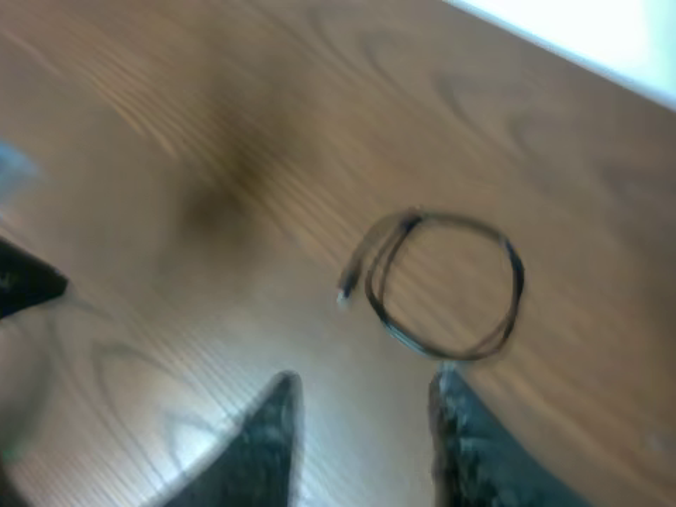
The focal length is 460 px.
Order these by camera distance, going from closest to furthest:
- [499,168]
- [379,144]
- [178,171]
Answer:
[499,168], [379,144], [178,171]

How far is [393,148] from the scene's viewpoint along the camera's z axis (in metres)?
0.502

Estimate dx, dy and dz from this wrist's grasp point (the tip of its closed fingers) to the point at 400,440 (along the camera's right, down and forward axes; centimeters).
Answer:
(5.5, 14.1, 33.2)

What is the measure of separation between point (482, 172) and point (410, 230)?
9.8cm

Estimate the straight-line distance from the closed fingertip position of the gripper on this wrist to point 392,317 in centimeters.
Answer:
36.6

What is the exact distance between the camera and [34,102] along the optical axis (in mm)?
617

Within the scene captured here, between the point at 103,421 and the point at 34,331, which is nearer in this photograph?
the point at 103,421

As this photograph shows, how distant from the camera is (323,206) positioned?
50.0 centimetres

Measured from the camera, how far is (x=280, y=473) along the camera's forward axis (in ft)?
0.274

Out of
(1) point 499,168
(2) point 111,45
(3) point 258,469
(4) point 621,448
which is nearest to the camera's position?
(3) point 258,469

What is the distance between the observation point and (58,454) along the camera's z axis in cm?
48.8

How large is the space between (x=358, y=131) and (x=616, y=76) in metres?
0.282

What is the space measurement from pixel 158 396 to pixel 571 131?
513 millimetres

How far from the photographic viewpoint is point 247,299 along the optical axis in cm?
49.0

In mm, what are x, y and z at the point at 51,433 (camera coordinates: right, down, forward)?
(-303, 190, 495)

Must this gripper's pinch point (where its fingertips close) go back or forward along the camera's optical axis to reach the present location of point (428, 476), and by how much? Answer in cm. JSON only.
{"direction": "forward", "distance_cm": 31.9}

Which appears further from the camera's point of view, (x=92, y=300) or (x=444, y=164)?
(x=92, y=300)

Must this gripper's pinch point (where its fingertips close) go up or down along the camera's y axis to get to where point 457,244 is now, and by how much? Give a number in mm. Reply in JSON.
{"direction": "up", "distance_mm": 44}

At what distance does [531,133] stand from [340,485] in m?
0.404

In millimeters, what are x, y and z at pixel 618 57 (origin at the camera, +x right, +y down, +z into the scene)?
(284, -199, 445)

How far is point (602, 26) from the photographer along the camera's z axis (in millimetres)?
429

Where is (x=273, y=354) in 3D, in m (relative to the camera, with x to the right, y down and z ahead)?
(-0.065, 0.103, 0.470)

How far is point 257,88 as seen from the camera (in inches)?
21.91

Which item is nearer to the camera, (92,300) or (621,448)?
(621,448)

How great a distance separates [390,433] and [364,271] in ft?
0.523

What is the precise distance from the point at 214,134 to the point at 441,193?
0.910ft

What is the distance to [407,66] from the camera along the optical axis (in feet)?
1.720
